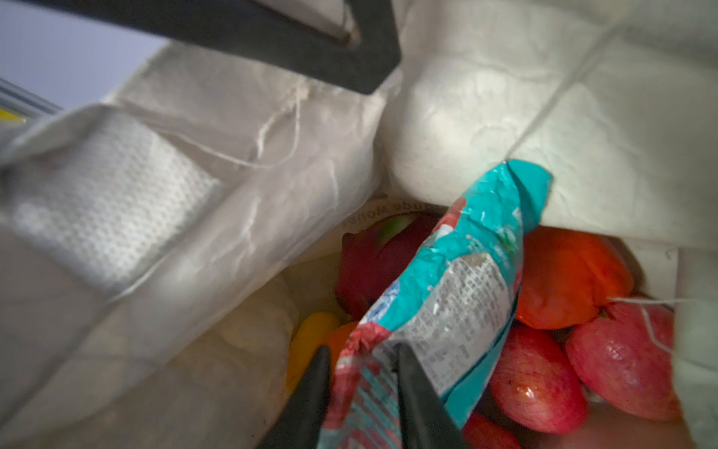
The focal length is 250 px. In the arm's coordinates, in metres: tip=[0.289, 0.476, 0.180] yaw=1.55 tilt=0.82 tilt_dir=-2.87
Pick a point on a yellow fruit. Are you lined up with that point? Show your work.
Yellow fruit: at (310, 335)
Where the gripper would land if it went straight down: (358, 360)
Gap right in the picture ≈ -0.069 m
Gap up in the picture ≈ -0.003 m
Picture right, in the arm's axes = (cos(yaw), sin(yaw)) = (cos(1.55), sin(1.55)) = (0.021, 1.000)
Picture up, in the arm's axes = (-sin(yaw), cos(yaw)) = (-1.000, 0.021)
Move = gap right × picture right + gap up × picture up = -0.069 × (0.021, 1.000) + (-0.003) × (-1.000, 0.021) = (0.002, -0.069) m
Goal = tip + move = (0.289, 0.476) + (0.002, -0.069) = (0.291, 0.407) m
Distance to move = √(0.002² + (-0.069)²) = 0.069 m
Lined up (within 0.02 m)? 0.069 ≥ 0.02, so no
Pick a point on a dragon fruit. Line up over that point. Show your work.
Dragon fruit: at (372, 264)
Where the gripper would land if it went straight down: (358, 360)
Gap right in the picture ≈ -0.015 m (as if seen from straight overhead; perspective puts the point's pixel right of the landing spot)
Gap up in the picture ≈ 0.045 m
Picture right, in the arm's axes = (cos(yaw), sin(yaw)) = (cos(1.55), sin(1.55)) = (0.021, 1.000)
Picture up, in the arm's axes = (-sin(yaw), cos(yaw)) = (-1.000, 0.021)
Move = gap right × picture right + gap up × picture up = -0.015 × (0.021, 1.000) + 0.045 × (-1.000, 0.021) = (-0.045, -0.014) m
Goal = tip + move = (0.289, 0.476) + (-0.045, -0.014) = (0.244, 0.462) m
Distance to move = √((-0.045)² + (-0.014)²) = 0.047 m
Already lined up (within 0.02 m)? 0.047 ≥ 0.02, so no
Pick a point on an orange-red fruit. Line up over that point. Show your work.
Orange-red fruit: at (568, 271)
Where the gripper would land if it went straight down: (358, 360)
Gap right in the picture ≈ 0.103 m
Gap up in the picture ≈ 0.034 m
Picture right, in the arm's axes = (cos(yaw), sin(yaw)) = (cos(1.55), sin(1.55)) = (0.021, 1.000)
Picture up, in the arm's axes = (-sin(yaw), cos(yaw)) = (-1.000, 0.021)
Move = gap right × picture right + gap up × picture up = 0.103 × (0.021, 1.000) + 0.034 × (-1.000, 0.021) = (-0.032, 0.104) m
Goal = tip + move = (0.289, 0.476) + (-0.032, 0.104) = (0.257, 0.580) m
Distance to move = √((-0.032)² + 0.104²) = 0.109 m
Already lined up (within 0.02 m)? 0.109 ≥ 0.02, so no
